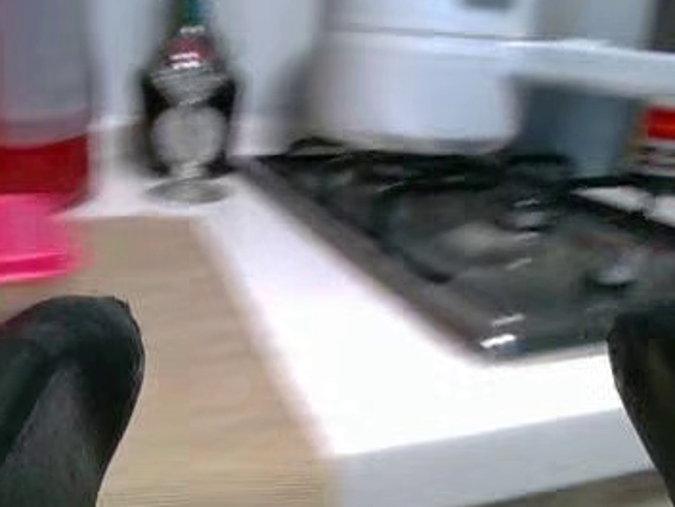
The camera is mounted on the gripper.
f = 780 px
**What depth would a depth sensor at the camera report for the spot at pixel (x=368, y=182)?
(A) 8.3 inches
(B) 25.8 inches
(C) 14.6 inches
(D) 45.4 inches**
B

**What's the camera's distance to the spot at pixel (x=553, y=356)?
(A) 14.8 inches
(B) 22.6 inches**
A

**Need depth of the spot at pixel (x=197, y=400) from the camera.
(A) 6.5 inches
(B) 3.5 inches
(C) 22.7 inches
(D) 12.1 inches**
D

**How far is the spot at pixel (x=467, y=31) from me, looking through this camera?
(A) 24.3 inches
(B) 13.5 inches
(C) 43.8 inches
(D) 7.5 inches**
A

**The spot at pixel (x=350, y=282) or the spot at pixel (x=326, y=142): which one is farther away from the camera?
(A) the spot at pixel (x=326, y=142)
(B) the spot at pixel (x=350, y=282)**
A

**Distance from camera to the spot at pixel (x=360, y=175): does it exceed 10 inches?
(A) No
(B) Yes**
B

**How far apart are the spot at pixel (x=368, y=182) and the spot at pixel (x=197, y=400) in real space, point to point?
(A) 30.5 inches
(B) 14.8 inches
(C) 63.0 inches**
B

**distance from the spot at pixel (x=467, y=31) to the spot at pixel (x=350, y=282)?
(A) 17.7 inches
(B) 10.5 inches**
B

